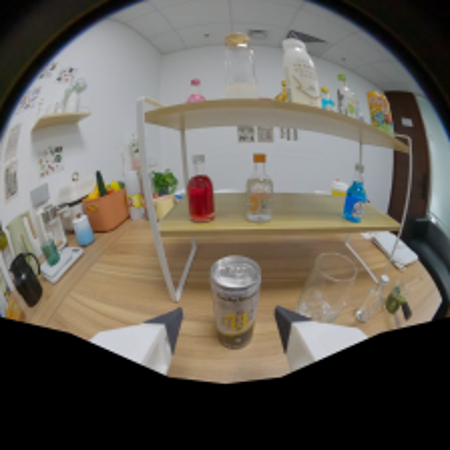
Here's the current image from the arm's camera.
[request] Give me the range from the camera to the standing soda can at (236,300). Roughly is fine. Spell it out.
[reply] Sixteen centimetres
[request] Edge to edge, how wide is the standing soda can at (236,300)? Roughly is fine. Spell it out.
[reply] Five centimetres
